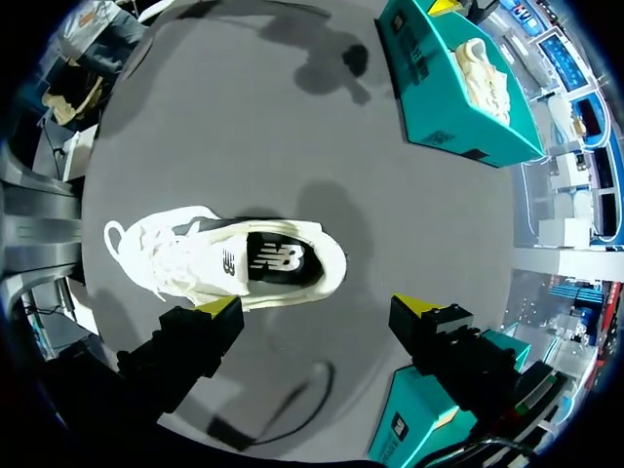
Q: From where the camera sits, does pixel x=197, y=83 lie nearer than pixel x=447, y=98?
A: No.
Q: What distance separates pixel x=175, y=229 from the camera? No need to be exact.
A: 0.18 m.
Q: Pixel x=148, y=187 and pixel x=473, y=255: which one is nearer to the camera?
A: Pixel x=148, y=187.
